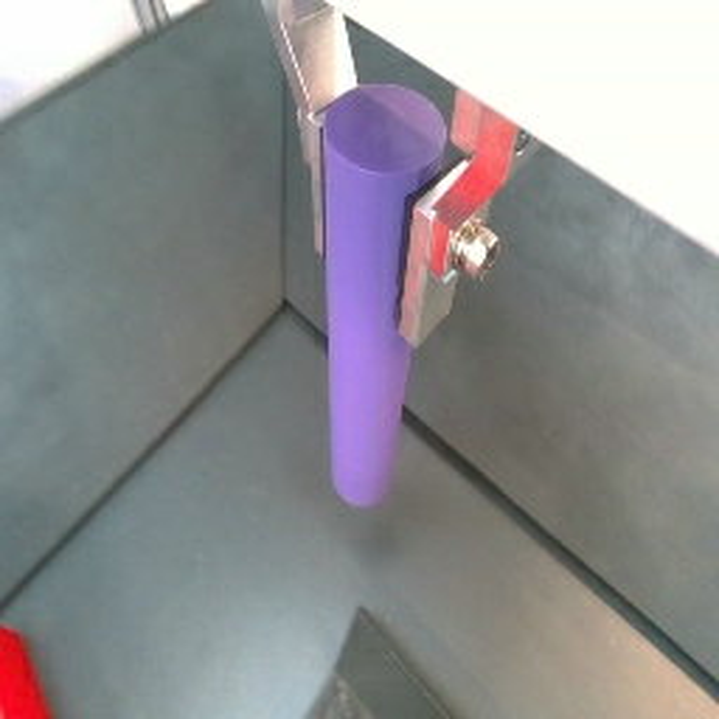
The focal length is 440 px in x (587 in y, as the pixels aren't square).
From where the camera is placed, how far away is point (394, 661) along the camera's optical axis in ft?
0.85

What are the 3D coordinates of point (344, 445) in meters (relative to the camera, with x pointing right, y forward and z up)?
(-0.003, 0.207, -0.029)

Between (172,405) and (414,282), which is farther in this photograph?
(172,405)

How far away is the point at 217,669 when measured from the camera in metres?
0.30

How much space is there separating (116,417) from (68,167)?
0.15 m

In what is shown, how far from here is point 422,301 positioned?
0.428 feet

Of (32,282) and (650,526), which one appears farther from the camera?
(32,282)

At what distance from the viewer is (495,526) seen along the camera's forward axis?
32.7 cm

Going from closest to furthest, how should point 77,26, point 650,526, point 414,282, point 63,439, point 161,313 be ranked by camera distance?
point 414,282, point 650,526, point 63,439, point 161,313, point 77,26

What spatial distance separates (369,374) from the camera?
16.9cm

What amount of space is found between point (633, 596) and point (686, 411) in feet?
0.32

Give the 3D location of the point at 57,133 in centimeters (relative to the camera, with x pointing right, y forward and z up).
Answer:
(-22.8, 33.8, 13.4)

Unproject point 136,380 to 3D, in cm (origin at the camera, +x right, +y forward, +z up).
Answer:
(-17.9, 36.6, -1.1)

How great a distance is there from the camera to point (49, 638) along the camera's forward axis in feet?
1.03

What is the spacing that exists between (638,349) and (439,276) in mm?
230

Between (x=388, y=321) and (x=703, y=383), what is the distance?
0.755ft

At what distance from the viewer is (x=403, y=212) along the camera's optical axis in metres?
0.13

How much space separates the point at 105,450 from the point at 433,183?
333 millimetres

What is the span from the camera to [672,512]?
0.27 m

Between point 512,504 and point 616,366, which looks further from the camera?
point 512,504

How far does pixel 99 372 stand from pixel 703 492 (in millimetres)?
429

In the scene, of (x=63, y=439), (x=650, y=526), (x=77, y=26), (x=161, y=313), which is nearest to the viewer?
(x=650, y=526)

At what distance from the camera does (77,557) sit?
1.113 ft
